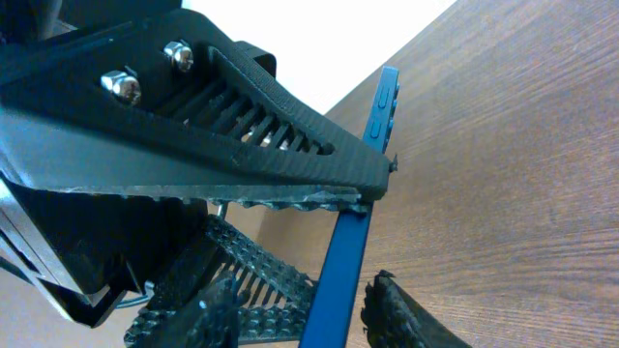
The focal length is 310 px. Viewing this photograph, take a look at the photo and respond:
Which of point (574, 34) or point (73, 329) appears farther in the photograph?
point (73, 329)

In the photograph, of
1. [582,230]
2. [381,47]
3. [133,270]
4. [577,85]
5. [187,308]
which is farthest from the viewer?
[381,47]

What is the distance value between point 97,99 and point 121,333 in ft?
2.617

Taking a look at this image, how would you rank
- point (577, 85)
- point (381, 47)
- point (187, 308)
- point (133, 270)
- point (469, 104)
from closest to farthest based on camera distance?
point (187, 308)
point (133, 270)
point (577, 85)
point (469, 104)
point (381, 47)

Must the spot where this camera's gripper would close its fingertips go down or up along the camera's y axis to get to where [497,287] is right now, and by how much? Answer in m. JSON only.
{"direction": "down", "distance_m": 0.056}

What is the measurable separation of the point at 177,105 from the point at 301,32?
1.840 feet

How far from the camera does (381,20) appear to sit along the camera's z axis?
1.707ft

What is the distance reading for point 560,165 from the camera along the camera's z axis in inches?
9.53

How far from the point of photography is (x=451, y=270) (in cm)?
29.1

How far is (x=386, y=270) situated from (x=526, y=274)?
161mm

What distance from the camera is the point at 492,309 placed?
24.3cm

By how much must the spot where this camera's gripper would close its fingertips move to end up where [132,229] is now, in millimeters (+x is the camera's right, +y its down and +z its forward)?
(-62, -15, 16)

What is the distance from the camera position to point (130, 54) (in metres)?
0.071

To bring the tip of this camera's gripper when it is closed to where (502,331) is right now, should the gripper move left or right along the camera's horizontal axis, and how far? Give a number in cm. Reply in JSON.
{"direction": "right", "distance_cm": 14.5}

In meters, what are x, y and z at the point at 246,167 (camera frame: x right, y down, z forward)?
(-0.012, -0.001, 0.065)

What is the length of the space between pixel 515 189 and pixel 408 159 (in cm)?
16.3

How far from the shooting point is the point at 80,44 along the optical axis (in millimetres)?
67

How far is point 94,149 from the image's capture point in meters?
0.058

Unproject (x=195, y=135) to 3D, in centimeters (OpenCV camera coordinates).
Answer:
(-2.3, -0.8, 6.4)

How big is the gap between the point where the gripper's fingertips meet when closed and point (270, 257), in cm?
5.7

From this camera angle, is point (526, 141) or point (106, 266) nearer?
point (106, 266)

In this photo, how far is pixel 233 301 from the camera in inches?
3.54

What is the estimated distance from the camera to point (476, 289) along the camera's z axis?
0.857ft

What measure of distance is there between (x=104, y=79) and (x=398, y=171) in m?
0.405

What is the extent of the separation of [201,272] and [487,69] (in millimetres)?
372

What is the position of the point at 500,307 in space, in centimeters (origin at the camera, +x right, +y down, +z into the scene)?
(14.8, 10.3, 23.8)

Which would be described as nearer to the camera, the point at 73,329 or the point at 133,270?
the point at 133,270
